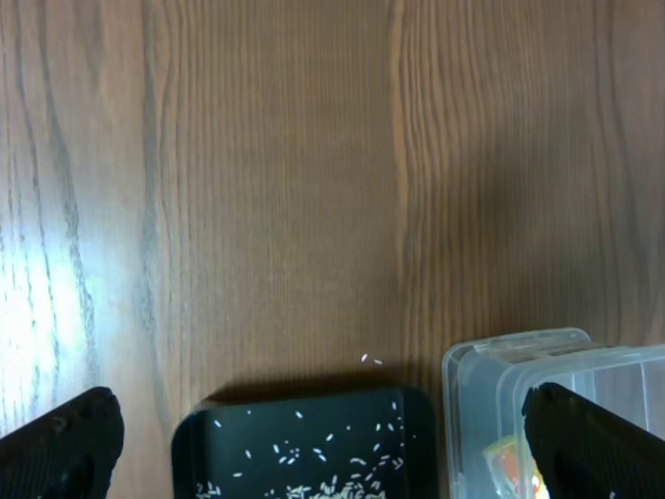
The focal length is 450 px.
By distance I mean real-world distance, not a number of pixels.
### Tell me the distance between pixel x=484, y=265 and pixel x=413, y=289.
~2.7 inches

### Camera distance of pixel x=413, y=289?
~14.8 inches

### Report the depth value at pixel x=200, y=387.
~13.2 inches

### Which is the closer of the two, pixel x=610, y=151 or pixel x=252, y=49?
pixel x=252, y=49

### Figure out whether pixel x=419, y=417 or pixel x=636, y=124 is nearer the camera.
pixel x=419, y=417

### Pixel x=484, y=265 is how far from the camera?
~15.4 inches

